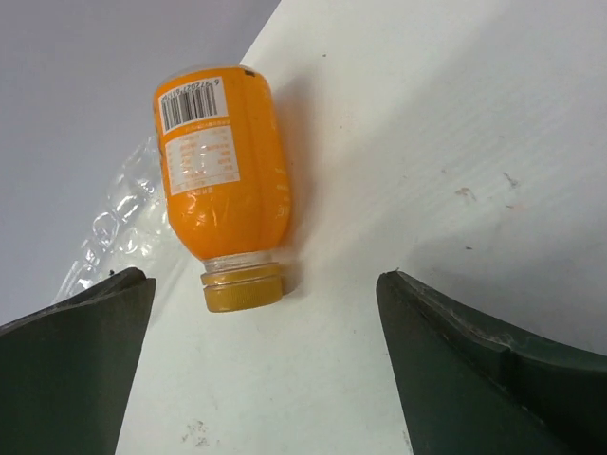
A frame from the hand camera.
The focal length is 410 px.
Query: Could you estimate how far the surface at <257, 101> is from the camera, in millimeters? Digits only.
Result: 196
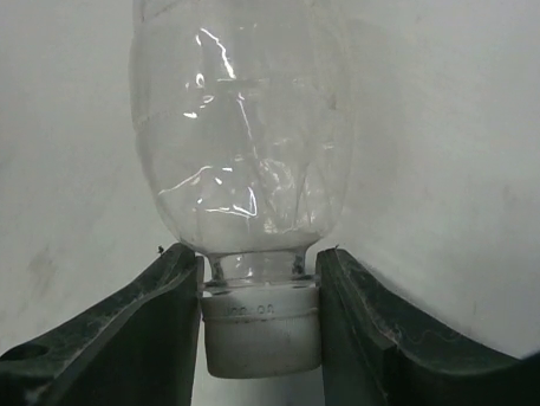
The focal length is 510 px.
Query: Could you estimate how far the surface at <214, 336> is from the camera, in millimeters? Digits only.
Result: 125
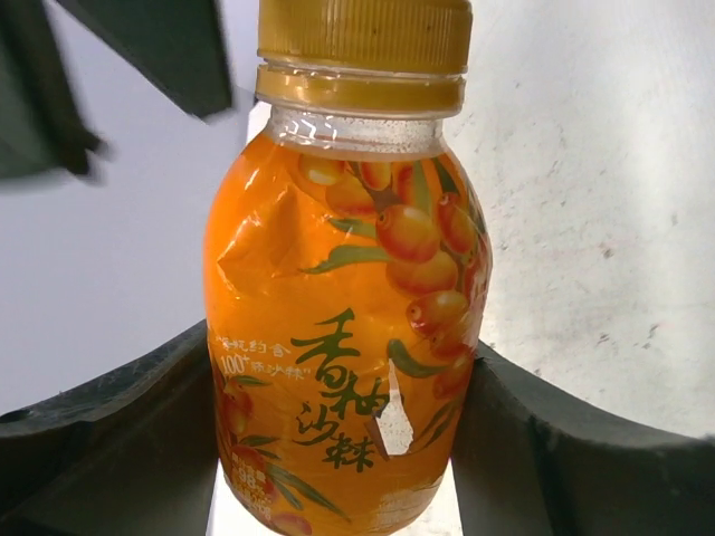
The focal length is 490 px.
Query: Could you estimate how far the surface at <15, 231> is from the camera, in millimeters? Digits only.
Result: 626
